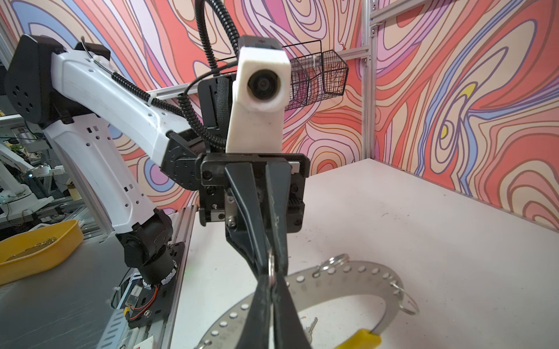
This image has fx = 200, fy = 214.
### Which of the two, pixel (484, 50) or pixel (405, 142), is further from the camera? Return JSON.
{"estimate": "pixel (405, 142)"}

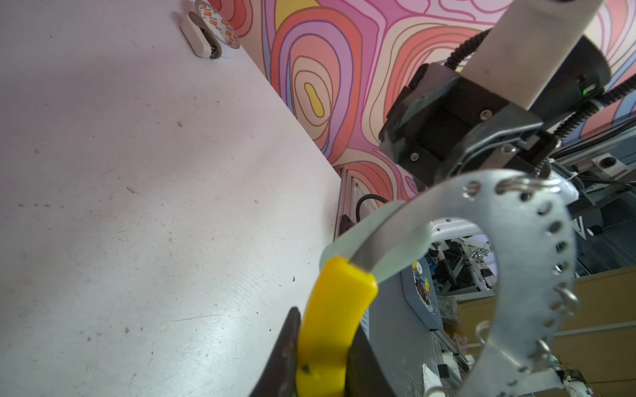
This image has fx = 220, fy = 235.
### Which of the two, pixel (525, 99) or pixel (320, 211), is further from the camera? Return JSON.
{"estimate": "pixel (320, 211)"}

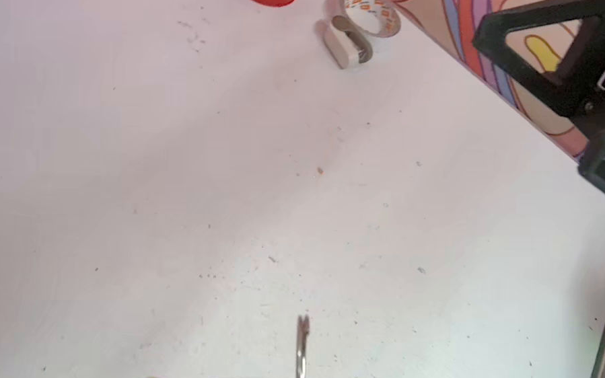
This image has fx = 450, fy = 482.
### Which of the two, pixel (542, 191) or pixel (404, 344), is further from the camera? Return JSON.
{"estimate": "pixel (542, 191)"}

